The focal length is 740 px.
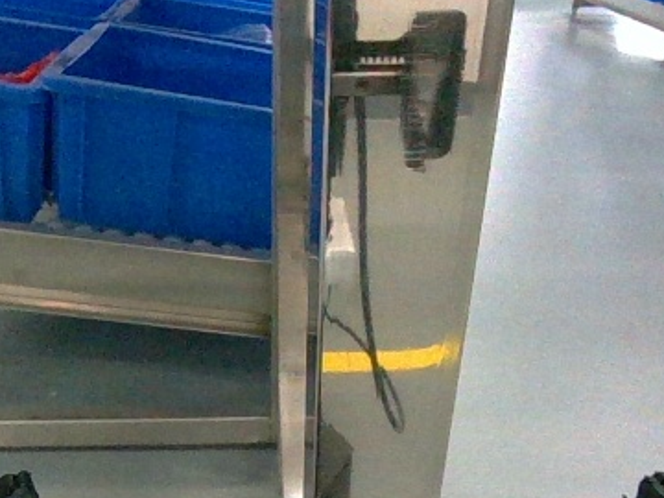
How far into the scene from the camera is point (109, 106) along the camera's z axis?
81.0 centimetres

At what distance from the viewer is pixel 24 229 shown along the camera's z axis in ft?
2.700

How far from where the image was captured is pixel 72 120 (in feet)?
2.660

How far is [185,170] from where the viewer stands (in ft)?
2.818

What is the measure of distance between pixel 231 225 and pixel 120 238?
5.29 inches

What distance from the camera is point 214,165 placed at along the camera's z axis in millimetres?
862

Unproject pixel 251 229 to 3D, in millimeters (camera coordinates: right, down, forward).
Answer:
(-100, -22, 908)

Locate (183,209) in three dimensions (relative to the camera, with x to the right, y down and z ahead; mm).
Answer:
(-179, -47, 882)

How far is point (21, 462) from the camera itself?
913mm

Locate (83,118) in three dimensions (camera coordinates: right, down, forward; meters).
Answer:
(-0.275, -0.143, 0.811)

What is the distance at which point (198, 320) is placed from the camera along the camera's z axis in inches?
35.19

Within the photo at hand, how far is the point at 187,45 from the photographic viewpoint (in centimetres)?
110.7

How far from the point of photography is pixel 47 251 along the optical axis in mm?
835
